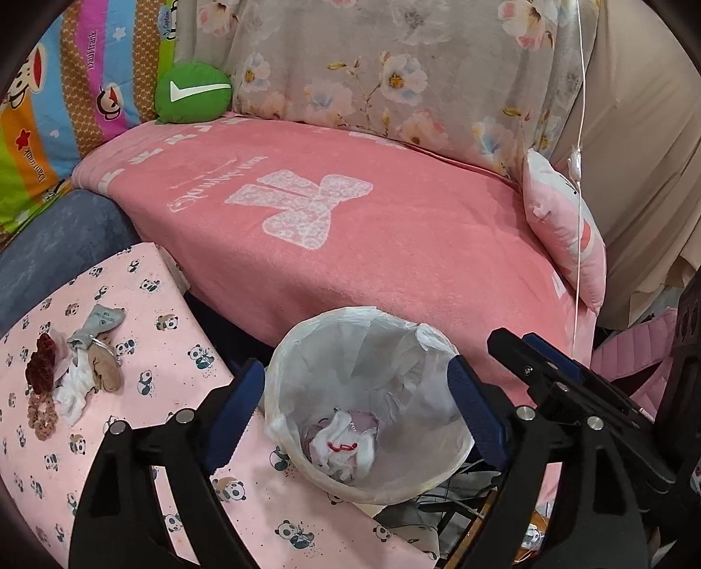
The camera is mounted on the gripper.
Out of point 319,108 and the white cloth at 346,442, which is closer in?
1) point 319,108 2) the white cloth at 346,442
2) the white cloth at 346,442
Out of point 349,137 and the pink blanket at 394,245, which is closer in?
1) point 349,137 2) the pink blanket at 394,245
2) the pink blanket at 394,245
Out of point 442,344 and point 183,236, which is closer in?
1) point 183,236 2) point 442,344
2) point 442,344
